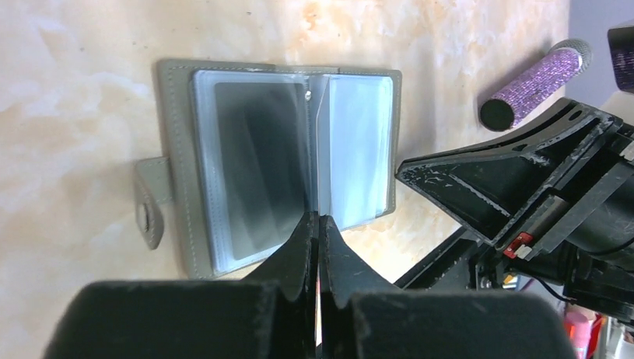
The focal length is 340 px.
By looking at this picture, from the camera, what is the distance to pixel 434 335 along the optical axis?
1.18 inches

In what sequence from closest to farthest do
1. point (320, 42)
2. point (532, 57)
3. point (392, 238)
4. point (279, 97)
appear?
1. point (279, 97)
2. point (320, 42)
3. point (392, 238)
4. point (532, 57)

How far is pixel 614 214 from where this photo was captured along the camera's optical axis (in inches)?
7.62

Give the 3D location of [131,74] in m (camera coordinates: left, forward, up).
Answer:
(0.076, 0.137, 0.043)

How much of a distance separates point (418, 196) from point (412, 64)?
0.359ft

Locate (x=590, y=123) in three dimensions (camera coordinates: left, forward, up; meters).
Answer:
(-0.151, 0.184, 0.031)

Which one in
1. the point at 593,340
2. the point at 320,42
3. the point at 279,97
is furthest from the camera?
the point at 593,340

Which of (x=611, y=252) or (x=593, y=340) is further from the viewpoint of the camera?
(x=593, y=340)

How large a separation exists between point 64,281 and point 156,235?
3.7 centimetres

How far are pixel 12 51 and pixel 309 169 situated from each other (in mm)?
133

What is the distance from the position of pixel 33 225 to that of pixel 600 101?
29.45 inches

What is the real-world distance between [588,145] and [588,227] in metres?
0.052

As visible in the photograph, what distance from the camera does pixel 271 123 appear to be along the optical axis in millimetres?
173

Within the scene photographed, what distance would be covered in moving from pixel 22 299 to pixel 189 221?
6.5cm

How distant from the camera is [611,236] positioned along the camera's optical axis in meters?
0.199

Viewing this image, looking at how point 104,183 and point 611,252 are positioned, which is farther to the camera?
point 611,252

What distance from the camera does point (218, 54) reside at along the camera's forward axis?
6.30 inches

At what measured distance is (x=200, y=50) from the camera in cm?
15.4

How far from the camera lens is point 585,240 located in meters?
0.208

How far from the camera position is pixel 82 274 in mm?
134

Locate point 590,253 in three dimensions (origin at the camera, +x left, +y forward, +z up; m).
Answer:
(-0.178, 0.217, -0.049)

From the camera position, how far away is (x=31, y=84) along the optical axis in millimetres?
117

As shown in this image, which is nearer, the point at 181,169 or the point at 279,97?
the point at 181,169
